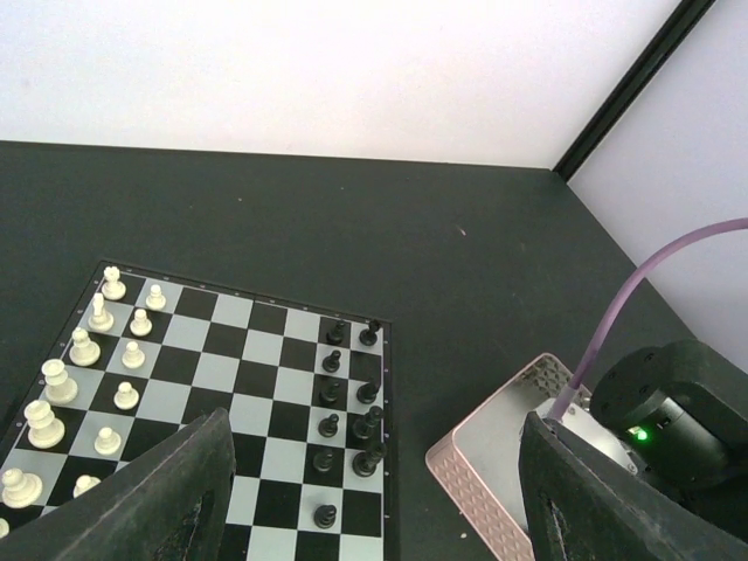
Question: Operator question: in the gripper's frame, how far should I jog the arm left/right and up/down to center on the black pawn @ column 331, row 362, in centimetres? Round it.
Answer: Left by 4 cm, down by 17 cm.

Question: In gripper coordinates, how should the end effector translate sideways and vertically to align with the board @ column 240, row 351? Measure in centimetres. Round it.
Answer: Left by 12 cm, down by 15 cm.

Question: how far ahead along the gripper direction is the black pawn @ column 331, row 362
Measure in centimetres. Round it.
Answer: Approximately 26 cm.

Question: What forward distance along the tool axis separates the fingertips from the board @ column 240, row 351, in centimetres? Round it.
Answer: Approximately 25 cm.

